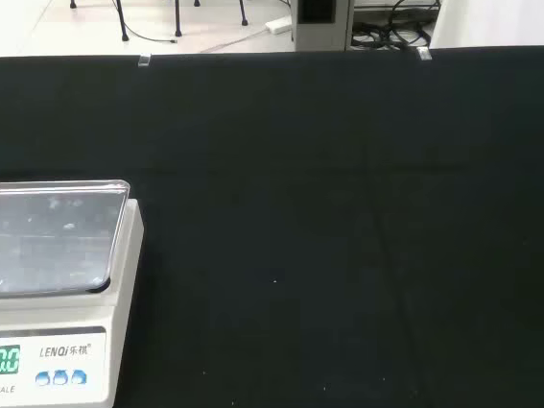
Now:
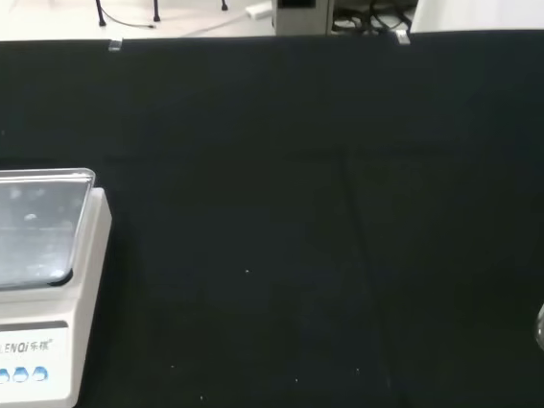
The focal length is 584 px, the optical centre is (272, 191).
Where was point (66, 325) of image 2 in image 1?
[104, 331]
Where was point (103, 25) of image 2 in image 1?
[126, 40]
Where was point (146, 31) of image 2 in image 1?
[168, 46]
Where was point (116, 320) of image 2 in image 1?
[149, 326]
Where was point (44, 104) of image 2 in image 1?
[78, 117]
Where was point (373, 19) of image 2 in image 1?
[392, 34]
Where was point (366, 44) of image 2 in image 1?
[388, 61]
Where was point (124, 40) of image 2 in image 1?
[152, 56]
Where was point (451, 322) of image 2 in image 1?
[476, 334]
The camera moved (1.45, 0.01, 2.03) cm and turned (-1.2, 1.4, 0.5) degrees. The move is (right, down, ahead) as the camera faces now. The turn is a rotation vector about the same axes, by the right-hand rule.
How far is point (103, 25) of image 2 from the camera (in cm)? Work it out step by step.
Match in image 1: (126, 40)
Lens distortion: small
Corrected for the turn = (126, 40) rotated by (1.2, -1.4, -0.5) degrees = (108, 27)
Shift in x = 108 - 103 = 5 px, too small to triangulate
Depth by eye: about 268.8 cm
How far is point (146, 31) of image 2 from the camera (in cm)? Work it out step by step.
Match in image 1: (168, 46)
Lens distortion: small
Corrected for the turn = (168, 46) rotated by (1.2, -1.4, -0.5) degrees = (151, 33)
Shift in x = 151 - 146 = 5 px, too small to triangulate
Depth by eye: about 265.5 cm
